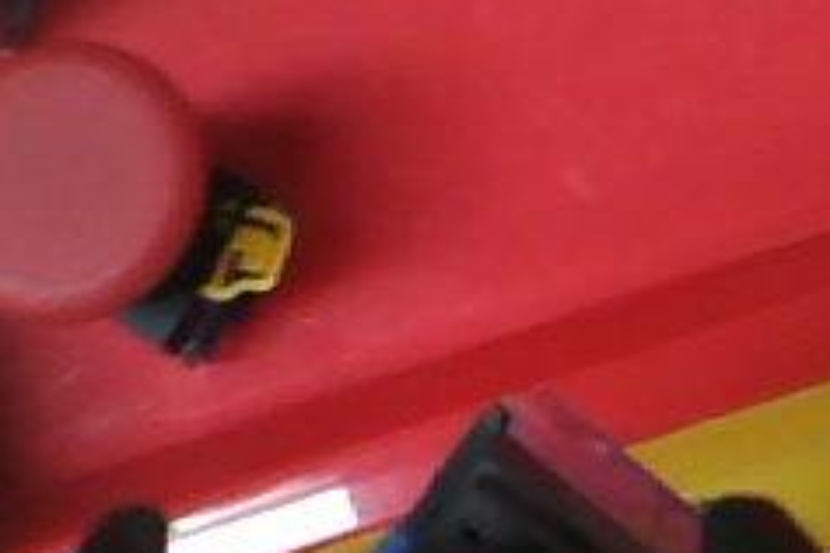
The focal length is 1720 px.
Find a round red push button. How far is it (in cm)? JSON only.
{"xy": [68, 173], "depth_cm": 22.8}
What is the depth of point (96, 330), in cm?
29.6
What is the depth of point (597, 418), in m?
0.27
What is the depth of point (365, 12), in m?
0.31
